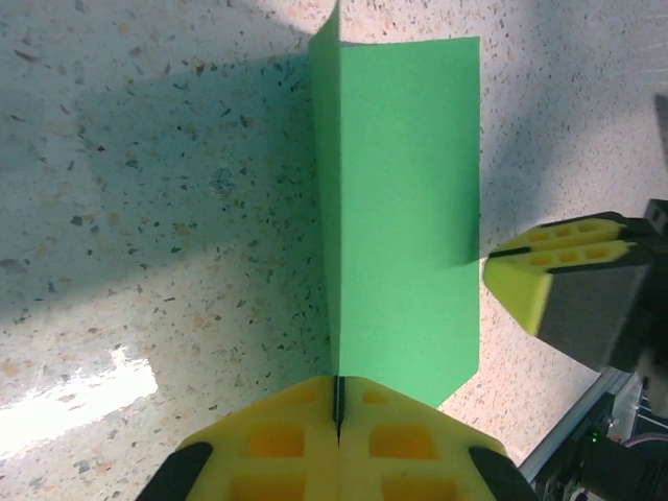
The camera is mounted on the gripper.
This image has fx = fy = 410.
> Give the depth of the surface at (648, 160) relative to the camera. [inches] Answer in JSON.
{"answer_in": 16.6}
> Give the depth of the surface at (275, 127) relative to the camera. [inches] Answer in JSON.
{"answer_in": 5.2}
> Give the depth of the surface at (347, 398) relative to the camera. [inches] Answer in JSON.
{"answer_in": 3.0}
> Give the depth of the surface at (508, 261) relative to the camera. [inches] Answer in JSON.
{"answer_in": 7.9}
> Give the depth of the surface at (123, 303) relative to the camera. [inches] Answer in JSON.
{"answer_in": 4.4}
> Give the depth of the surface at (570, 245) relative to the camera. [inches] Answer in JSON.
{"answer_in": 7.9}
